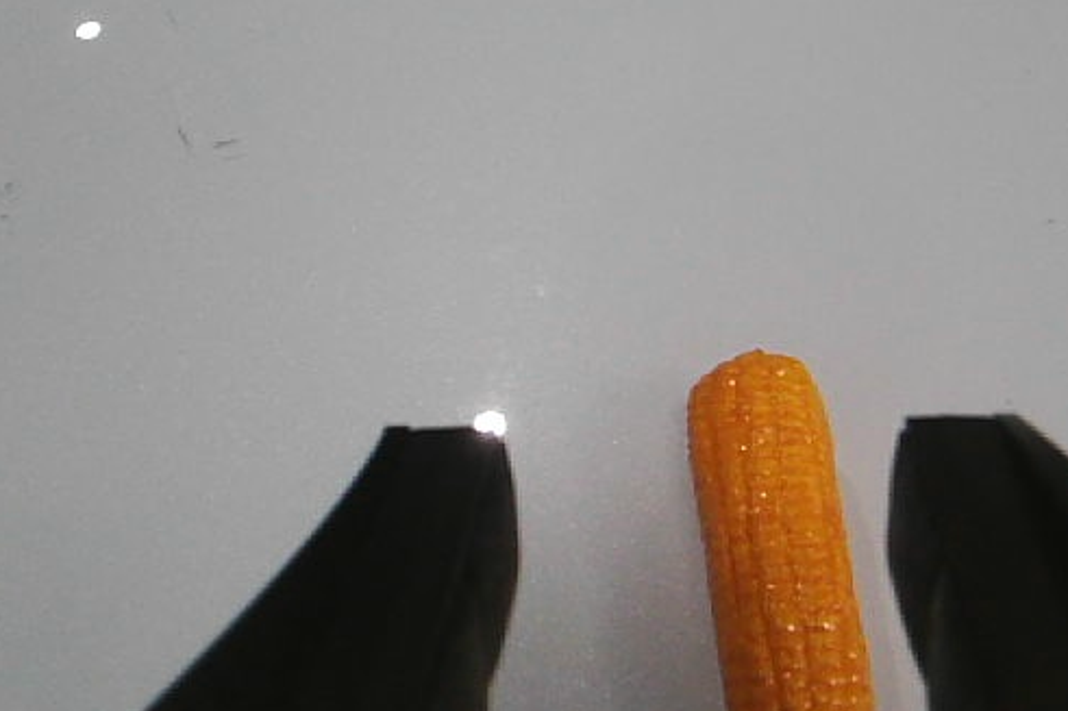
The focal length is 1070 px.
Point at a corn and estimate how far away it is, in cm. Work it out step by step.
Location: (792, 646)
Endpoints: (708, 568), (846, 548)
Apparent size = sqrt((846 - 708)**2 + (568 - 548)**2) = 139 px
Actual size ~ 3.9 cm
Distance from the camera = focal length * actual size / apparent size = 1070 * 3.9 / 139 = 30.0 cm
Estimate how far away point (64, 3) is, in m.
0.554
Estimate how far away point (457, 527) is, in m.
0.093
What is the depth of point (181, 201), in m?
0.455
